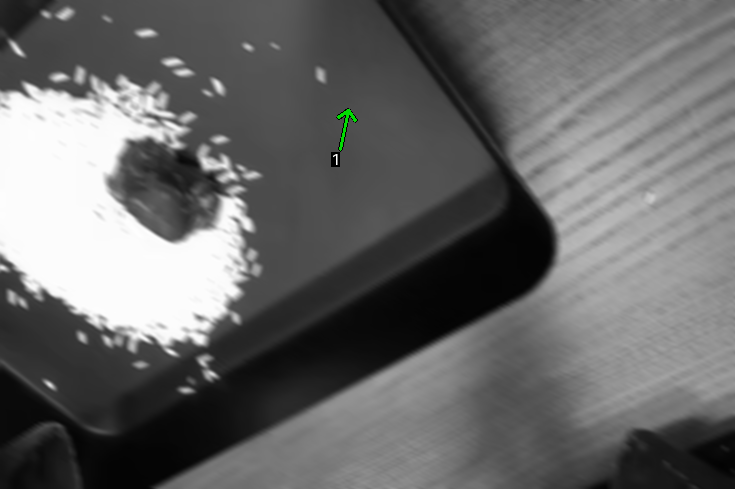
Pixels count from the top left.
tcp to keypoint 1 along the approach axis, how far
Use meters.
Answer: 0.178
